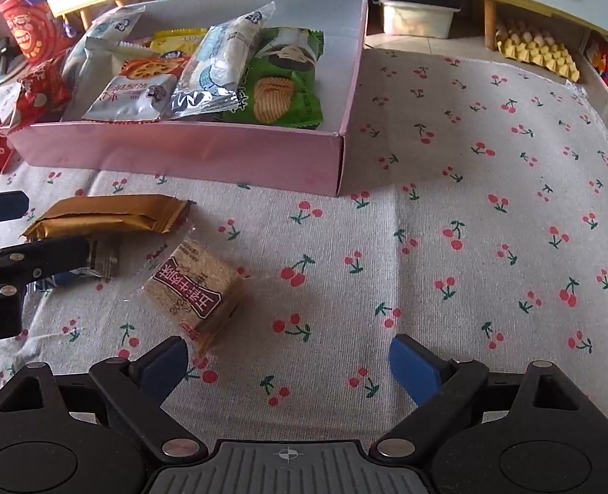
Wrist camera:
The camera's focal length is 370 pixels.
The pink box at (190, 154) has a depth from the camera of 19 cm.
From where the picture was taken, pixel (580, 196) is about 19 cm away.
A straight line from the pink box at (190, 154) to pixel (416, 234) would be 13 cm long.
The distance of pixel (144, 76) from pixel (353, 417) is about 21 cm.
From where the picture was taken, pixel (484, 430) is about 6 cm away.
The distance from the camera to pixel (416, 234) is 18 cm.
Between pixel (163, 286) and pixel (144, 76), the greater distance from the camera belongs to pixel (144, 76).
